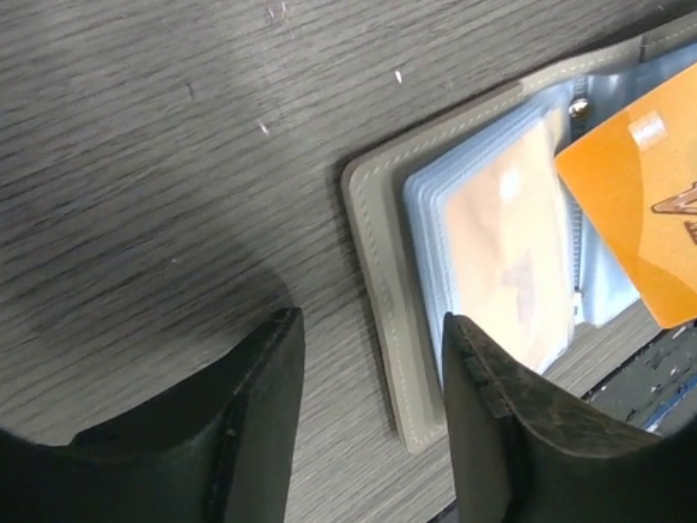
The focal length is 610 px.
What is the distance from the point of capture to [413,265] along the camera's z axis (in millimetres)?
164

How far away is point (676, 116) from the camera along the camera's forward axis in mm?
164

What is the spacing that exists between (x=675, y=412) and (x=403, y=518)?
0.633 ft

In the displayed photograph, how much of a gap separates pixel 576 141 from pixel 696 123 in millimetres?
34

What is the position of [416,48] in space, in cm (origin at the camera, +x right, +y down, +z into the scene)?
(1.6, -4.9, 13.7)

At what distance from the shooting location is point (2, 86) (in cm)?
9.8

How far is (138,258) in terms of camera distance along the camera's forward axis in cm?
12.4

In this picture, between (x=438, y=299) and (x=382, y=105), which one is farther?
(x=438, y=299)

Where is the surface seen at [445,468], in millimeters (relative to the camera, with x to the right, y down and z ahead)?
(36, 77, 225)

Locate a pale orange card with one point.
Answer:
(509, 247)

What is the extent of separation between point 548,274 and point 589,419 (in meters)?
0.113

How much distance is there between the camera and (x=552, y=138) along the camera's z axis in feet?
0.552

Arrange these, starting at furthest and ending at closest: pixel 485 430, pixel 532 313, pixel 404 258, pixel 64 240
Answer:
pixel 532 313, pixel 404 258, pixel 64 240, pixel 485 430

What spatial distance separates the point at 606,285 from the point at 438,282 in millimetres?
85

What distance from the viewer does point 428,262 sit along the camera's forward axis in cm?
15.8

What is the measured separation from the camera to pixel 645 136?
0.167 meters

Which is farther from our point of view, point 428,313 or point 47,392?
point 428,313

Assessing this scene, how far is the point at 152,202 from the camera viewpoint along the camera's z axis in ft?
0.395

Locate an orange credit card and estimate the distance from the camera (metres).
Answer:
(670,212), 0.177 metres
